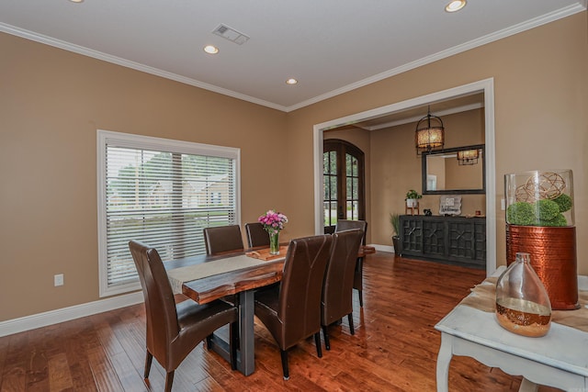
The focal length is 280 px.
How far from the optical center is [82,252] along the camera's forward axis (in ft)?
10.1

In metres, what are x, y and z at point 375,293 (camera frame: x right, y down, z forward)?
(1.07, 1.28, 3.70)

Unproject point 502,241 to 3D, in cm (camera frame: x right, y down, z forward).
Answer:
(213, 47, 287)

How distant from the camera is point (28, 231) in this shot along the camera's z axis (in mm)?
2775

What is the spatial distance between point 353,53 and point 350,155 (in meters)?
3.44

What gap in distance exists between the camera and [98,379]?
6.55 ft

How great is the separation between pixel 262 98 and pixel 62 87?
8.55 ft

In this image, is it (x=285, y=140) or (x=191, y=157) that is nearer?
(x=191, y=157)

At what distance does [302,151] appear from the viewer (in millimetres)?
4934

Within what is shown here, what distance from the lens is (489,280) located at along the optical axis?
1.65m

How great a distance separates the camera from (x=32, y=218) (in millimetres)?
2797

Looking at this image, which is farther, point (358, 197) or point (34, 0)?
point (358, 197)

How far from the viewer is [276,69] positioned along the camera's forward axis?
3.61 m

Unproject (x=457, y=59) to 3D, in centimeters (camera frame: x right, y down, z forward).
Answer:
(184, -154, 315)

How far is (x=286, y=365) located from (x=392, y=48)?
3.27 metres

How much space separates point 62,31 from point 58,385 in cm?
309

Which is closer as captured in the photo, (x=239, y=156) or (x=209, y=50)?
(x=209, y=50)

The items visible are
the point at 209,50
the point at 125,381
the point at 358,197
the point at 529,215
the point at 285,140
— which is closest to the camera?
the point at 529,215

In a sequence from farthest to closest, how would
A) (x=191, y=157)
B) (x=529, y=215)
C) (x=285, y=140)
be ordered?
1. (x=285, y=140)
2. (x=191, y=157)
3. (x=529, y=215)

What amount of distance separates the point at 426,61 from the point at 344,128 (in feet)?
9.38

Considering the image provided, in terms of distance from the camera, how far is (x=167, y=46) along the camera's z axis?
9.89 ft

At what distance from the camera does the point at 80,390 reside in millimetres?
1888

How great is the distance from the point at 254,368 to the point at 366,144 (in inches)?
227
